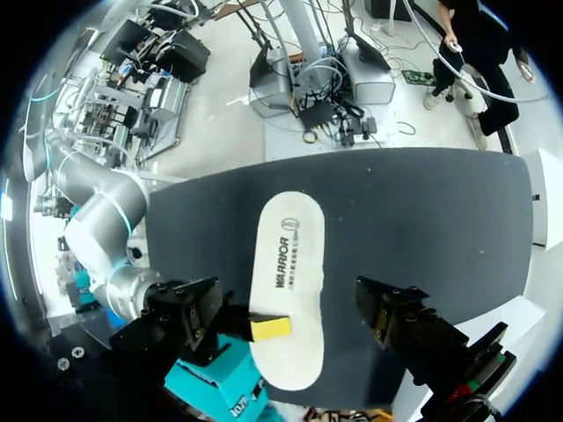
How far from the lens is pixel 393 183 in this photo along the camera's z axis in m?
0.278

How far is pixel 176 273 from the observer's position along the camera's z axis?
1.482 feet

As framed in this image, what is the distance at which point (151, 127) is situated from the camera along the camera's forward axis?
4.859 ft

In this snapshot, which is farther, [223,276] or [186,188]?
[186,188]

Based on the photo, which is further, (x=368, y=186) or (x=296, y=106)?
(x=296, y=106)

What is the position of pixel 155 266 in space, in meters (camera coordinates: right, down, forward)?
(-0.444, 0.169, 0.494)

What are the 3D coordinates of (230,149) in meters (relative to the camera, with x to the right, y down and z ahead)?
(-0.413, -0.486, 1.234)

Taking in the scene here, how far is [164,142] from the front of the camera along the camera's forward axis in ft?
4.697

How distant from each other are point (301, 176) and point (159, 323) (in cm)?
31.1

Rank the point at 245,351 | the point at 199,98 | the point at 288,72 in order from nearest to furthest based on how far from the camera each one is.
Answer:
the point at 245,351, the point at 288,72, the point at 199,98

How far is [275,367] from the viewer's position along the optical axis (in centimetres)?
16.6

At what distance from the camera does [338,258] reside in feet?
1.019

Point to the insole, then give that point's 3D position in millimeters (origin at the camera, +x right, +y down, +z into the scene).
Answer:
[295,255], at (7, 37, 173)

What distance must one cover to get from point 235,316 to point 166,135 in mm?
1911

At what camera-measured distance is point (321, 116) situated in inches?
36.46

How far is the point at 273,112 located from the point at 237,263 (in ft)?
3.033

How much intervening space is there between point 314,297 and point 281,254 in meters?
0.053

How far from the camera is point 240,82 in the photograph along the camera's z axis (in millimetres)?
1225
